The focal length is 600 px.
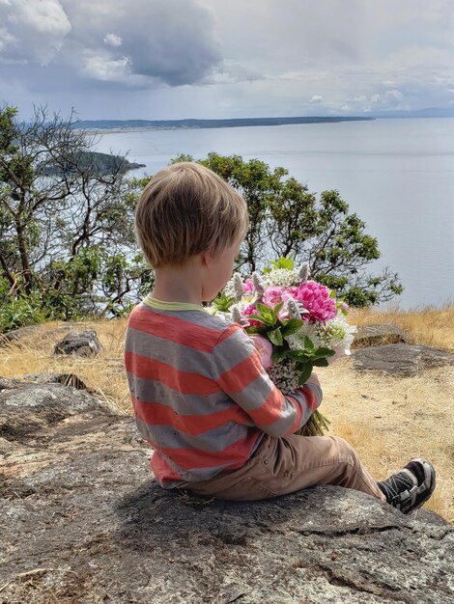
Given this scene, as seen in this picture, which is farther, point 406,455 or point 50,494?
point 406,455

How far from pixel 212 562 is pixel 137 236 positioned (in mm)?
1079

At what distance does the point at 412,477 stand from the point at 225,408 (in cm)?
134

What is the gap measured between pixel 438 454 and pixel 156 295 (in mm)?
4084

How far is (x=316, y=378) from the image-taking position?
2471mm

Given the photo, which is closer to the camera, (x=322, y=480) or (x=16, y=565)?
(x=16, y=565)

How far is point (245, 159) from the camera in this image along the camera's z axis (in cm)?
1571

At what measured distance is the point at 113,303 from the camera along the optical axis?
1355cm

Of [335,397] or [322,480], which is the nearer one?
[322,480]

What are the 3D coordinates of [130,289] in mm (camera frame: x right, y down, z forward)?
(-2408, -303, 14914)

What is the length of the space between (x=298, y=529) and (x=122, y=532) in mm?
584

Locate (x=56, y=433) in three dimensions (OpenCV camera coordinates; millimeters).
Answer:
(-940, 727, 3281)

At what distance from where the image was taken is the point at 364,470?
2.64 meters

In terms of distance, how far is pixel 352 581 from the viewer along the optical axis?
170cm

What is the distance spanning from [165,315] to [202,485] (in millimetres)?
645

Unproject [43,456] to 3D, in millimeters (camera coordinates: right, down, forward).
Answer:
(-860, 728, 2795)

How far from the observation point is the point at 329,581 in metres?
1.70

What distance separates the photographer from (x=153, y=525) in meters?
2.00

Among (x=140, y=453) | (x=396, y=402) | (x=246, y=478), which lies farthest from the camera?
(x=396, y=402)

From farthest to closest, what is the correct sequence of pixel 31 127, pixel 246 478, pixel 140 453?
1. pixel 31 127
2. pixel 140 453
3. pixel 246 478

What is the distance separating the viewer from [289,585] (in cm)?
165

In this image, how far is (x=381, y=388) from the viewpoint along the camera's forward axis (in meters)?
6.81

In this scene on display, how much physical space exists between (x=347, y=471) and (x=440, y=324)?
25.3 ft
